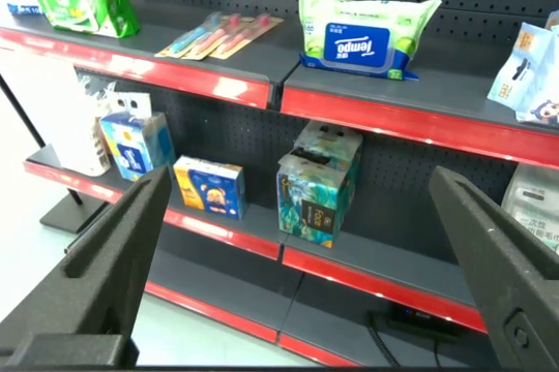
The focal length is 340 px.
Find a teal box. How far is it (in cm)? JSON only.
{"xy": [138, 137], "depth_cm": 76.9}
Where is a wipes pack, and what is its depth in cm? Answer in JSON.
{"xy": [363, 34], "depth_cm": 48.5}
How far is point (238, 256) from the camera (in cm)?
112.6
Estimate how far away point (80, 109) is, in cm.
78.6
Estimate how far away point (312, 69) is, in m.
0.541
